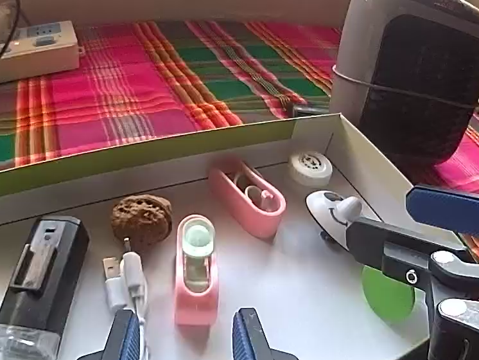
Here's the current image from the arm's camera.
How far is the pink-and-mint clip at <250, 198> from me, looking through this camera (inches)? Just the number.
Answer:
8.5
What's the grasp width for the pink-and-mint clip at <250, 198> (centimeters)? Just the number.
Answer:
2.6
